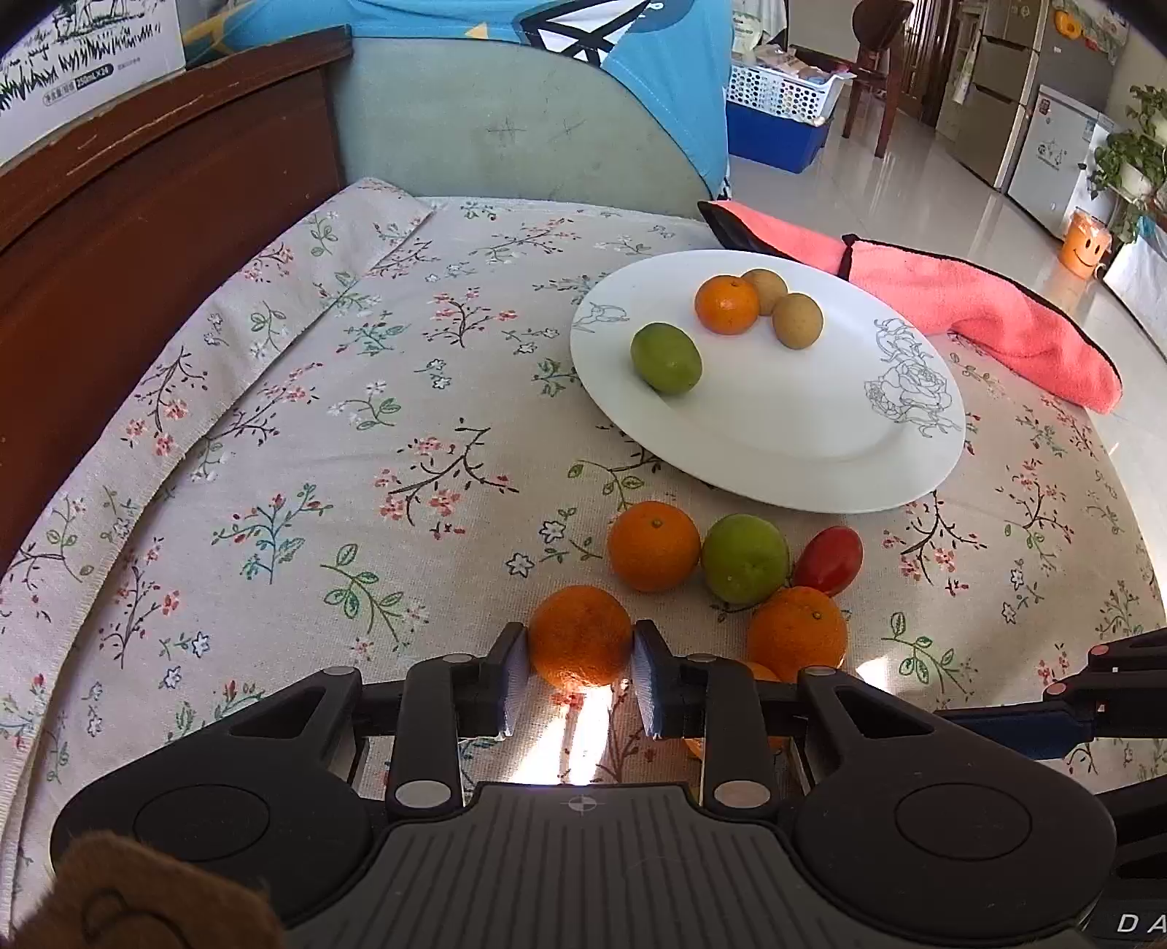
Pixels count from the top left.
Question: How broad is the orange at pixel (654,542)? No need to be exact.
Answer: 3cm

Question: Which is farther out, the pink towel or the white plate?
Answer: the pink towel

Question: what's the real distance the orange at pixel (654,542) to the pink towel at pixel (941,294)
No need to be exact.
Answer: 27cm

